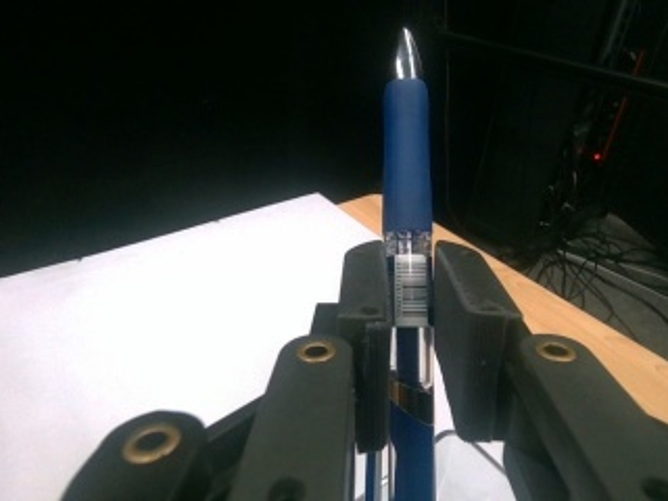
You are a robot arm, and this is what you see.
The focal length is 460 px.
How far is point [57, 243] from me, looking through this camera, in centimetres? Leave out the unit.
70.2

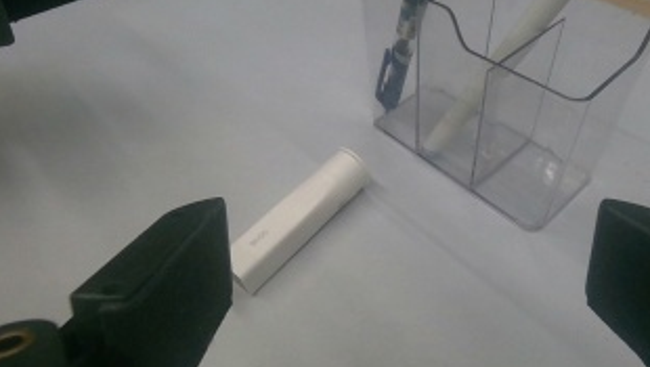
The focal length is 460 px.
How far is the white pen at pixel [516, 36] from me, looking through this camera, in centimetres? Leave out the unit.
21.2

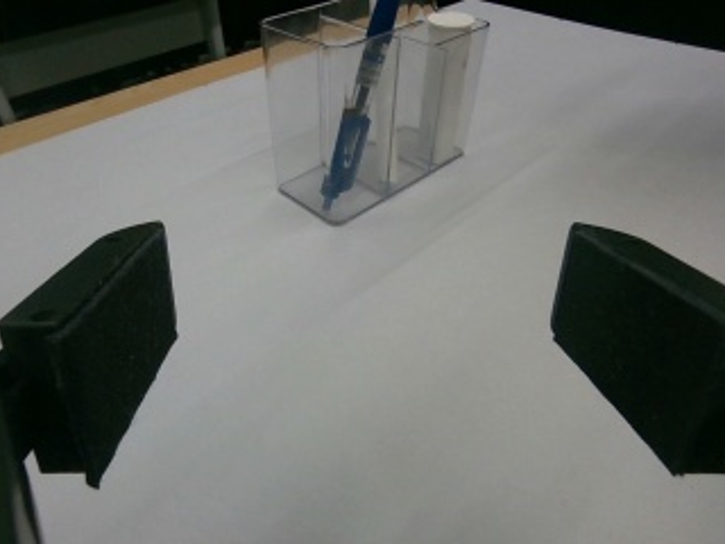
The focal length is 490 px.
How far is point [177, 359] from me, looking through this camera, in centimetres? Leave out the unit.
21.7

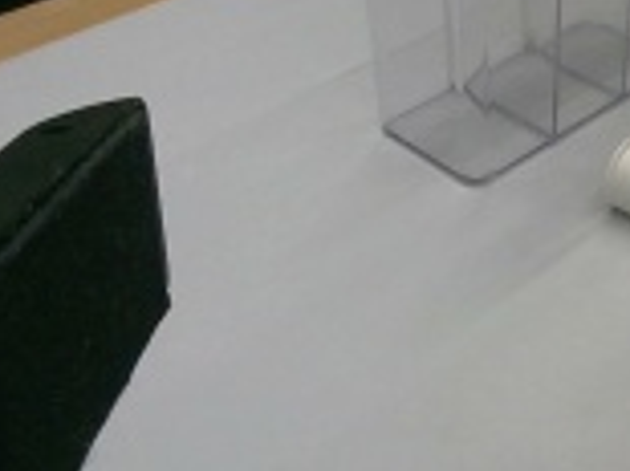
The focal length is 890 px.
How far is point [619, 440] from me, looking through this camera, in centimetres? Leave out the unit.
23.4

